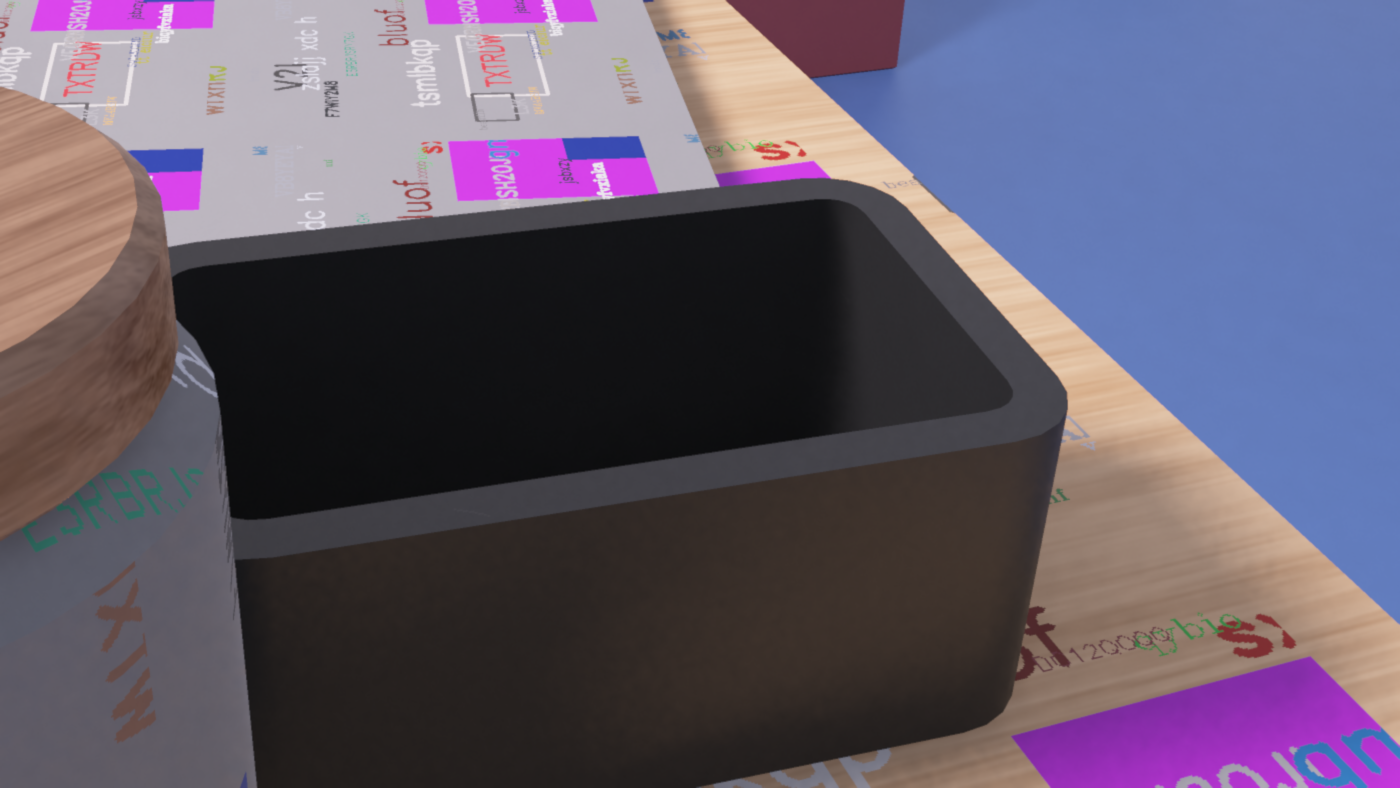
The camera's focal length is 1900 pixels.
Input: I'd like the distance from the camera to the bin at pixel (635, 564). Answer in a sentence.
Output: The image puts the bin at pixel (635, 564) at a depth of 25.3 cm.
Input: closest to cam between the surface at (1034, 591) and the surface at (291, 755)? Answer in a sentence.
Output: Looking at the surface at (1034, 591) and the surface at (291, 755), what sits nearer the lens is the surface at (291, 755).
Input: What depth does the camera see the surface at (532, 49) at? Answer in a sentence.
Output: The surface at (532, 49) lies at roughly 47.8 cm from the camera.
